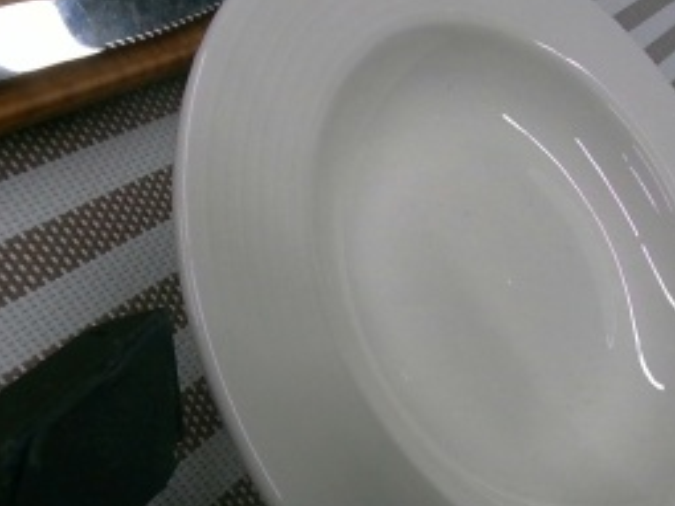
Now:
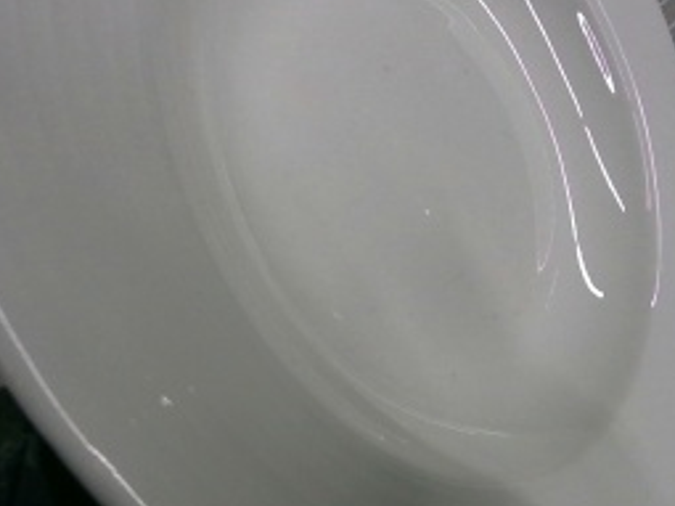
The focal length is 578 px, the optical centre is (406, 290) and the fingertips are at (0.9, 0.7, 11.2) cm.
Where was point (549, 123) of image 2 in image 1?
[609, 242]
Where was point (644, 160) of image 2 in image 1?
out of view
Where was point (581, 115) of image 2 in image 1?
[636, 234]
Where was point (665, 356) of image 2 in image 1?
out of view
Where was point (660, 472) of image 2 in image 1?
out of view
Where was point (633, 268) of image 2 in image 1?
out of view
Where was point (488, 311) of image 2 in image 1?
[559, 406]
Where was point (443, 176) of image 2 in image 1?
[516, 299]
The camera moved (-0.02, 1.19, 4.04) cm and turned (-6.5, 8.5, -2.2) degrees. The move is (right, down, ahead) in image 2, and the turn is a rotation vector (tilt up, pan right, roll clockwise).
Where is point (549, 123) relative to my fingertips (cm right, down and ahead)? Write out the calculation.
Same point in image 1: (609, 242)
Lens distortion: small
Corrected for the turn = (609, 242) rotated by (6.5, -8.5, 2.2) degrees = (522, 184)
Shift in y = 184 - 123 = 61 px
Pixels from centre = 184 - 290 = -106 px
Depth = (focal length * move down - pixels from centre * move ahead) / shift = (578 * 1.19 - (-106) * 4.04) / 61 = (687.82 - (-428.24)) / 61 = 1116.06 / 61 = 18.3 cm
Right of the camera = (x - centre x) * depth / focal length = (549 - 406) * 18.3 / 578 = 4.5 cm
Down from the camera = (y - centre y) * depth / focal length = (123 - 290) * 18.3 / 578 = -5.3 cm
Offset = (right, down, depth) - fingertips = (4.5, -5.3, 18.3) - (0.9, 0.7, 11.2) = (3.6, -6.0, 7.1) cm
Between the fingers? no
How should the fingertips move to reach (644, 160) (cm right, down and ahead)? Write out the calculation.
Same point in image 1: out of view, so can't triangulate
Depth by eye ≈ 18.3 cm
Right of the camera = (x - centre x) * depth / focal length = (644 - 406) * 18.3 / 578 = 7.5 cm
Down from the camera = (y - centre y) * depth / focal length = (160 - 290) * 18.3 / 578 = -4.1 cm
Offset = (right, down, depth) - fingertips = (7.5, -4.1, 18.3) - (0.9, 0.7, 11.2) = (6.6, -4.8, 7.1) cm
Between the fingers? no
